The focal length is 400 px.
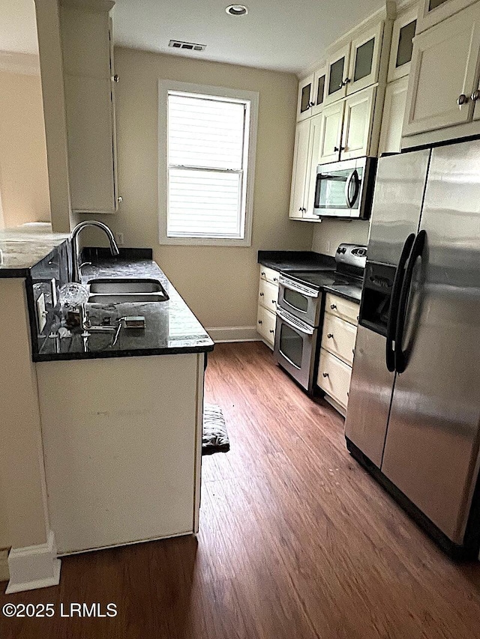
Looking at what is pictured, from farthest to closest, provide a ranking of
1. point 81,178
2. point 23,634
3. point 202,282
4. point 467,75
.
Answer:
point 202,282, point 81,178, point 467,75, point 23,634

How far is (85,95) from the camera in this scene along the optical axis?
8.63 feet

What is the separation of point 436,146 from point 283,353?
213 cm

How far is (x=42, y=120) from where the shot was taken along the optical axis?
12.3ft

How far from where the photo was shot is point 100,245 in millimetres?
3779

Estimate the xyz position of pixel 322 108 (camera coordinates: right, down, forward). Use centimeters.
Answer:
(70, -179, 343)

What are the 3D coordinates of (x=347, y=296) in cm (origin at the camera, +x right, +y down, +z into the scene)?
(69, -15, 260)

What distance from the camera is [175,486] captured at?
65.6 inches

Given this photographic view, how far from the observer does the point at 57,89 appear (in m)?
2.40

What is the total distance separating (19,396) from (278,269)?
2.65 m

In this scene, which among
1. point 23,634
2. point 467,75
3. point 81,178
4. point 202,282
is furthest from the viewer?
point 202,282

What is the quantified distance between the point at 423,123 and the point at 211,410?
192 cm

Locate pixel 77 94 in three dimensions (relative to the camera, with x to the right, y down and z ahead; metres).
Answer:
(-1.05, -1.46, 2.61)

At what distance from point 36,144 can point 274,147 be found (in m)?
2.26

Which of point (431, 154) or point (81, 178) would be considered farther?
point (81, 178)

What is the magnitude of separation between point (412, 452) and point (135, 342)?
4.50 ft

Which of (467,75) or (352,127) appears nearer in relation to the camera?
(467,75)

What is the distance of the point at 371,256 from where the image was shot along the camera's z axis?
2.16m

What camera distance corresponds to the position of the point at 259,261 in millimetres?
4285

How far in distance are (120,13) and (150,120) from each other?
0.93m

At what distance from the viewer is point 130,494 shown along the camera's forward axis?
163 centimetres

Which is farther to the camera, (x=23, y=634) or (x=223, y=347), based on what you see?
(x=223, y=347)

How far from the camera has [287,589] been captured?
61.1 inches
